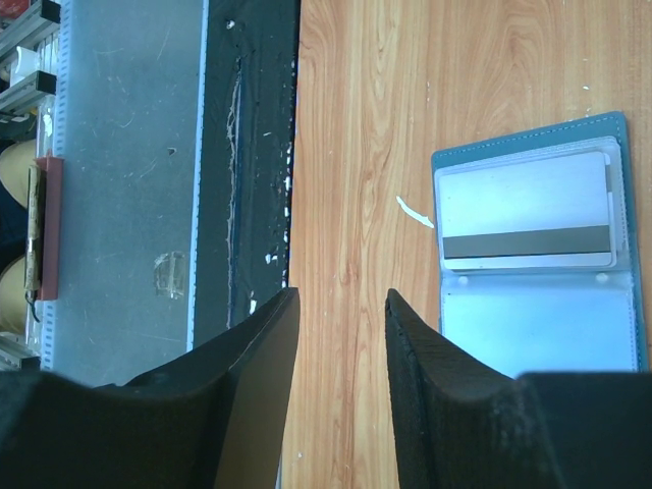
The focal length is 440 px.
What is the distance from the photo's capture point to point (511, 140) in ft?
0.762

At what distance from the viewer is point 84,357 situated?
57.8cm

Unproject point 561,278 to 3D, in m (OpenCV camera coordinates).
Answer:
(0.118, 0.017, 0.211)

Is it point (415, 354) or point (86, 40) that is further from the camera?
point (86, 40)

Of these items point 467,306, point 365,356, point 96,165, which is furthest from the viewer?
point 96,165

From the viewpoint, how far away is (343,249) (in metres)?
0.314

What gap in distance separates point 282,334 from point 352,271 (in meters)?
0.193

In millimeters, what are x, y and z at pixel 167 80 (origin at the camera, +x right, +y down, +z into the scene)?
(-167, -174, 476)

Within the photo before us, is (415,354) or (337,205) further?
(337,205)

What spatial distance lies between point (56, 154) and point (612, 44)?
2.322 ft

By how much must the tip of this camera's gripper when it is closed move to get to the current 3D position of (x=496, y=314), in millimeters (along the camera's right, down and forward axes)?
(88, 19, 81)

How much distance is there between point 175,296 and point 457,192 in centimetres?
31.2

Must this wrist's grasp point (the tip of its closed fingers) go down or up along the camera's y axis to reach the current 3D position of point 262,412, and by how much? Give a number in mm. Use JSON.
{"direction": "down", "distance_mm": 17}

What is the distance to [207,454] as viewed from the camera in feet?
0.205

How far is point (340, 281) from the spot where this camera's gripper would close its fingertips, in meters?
0.166

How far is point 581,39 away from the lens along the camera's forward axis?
217 mm

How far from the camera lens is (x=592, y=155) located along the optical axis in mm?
199

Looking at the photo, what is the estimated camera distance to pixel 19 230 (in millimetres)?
854

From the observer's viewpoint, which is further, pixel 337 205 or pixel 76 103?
pixel 76 103

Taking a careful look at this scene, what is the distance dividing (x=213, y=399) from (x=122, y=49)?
0.595 meters

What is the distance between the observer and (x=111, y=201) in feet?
1.797

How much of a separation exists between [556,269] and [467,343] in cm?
6.3

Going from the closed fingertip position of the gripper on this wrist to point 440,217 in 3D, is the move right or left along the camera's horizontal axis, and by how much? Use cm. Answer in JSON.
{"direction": "right", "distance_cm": 6.2}

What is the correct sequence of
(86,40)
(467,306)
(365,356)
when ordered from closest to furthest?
(467,306) < (365,356) < (86,40)

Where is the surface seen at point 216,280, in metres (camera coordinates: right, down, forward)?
(-0.098, 0.033, 0.404)

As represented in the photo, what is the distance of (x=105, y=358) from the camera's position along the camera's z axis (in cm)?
54.0

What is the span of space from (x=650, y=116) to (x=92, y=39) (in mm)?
661
